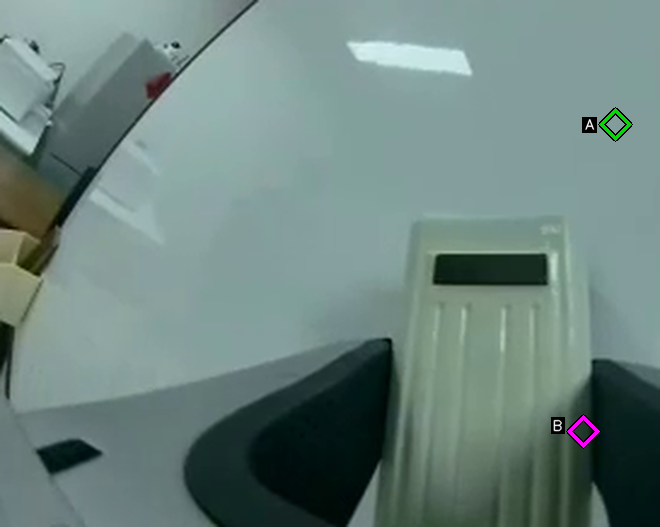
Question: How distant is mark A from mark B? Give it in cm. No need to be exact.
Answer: 11 centimeters

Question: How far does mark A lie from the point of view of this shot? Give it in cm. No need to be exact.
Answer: 10 centimeters

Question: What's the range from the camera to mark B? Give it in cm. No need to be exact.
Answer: 7 centimeters

